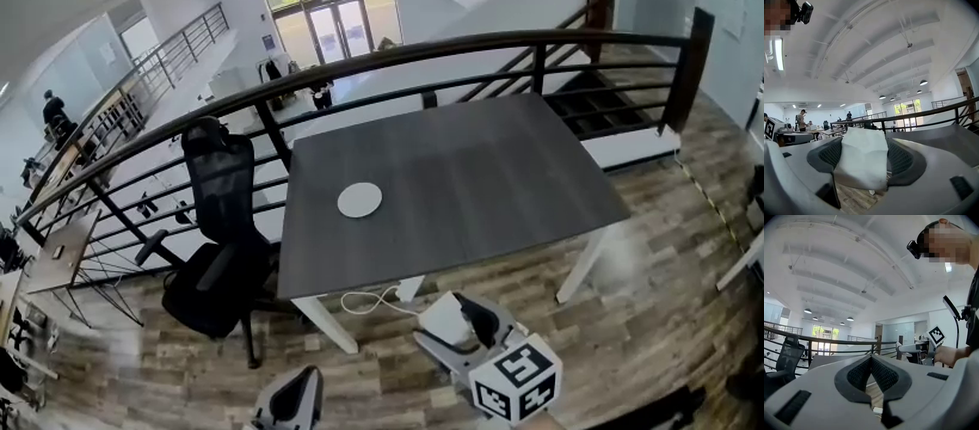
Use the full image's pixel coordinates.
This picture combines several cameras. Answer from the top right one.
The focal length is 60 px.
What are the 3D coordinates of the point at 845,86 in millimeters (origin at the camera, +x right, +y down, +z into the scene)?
(-1858, -1577, 4379)

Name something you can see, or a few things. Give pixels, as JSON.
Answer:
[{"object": "tissue", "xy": [862, 163]}]

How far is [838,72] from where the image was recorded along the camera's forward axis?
3230mm

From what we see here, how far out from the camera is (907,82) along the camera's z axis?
19.130 ft

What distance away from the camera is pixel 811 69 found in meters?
1.993

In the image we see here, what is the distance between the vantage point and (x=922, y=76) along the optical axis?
184.66 inches

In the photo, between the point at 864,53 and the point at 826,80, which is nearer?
the point at 864,53

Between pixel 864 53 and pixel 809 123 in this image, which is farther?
pixel 809 123

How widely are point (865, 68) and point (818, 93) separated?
310.4 cm

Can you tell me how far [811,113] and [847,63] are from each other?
6.511m

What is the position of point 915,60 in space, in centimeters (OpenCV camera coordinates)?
(291.3, -298.4, 323.0)

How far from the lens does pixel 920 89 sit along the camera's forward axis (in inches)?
243.12

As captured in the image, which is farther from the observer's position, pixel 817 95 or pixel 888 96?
pixel 888 96

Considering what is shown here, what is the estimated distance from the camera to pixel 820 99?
2839 mm

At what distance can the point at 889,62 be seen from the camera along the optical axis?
322.1 cm

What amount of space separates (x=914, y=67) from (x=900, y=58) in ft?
5.222

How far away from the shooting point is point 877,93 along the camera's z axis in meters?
7.716

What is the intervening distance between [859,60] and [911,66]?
3572 millimetres
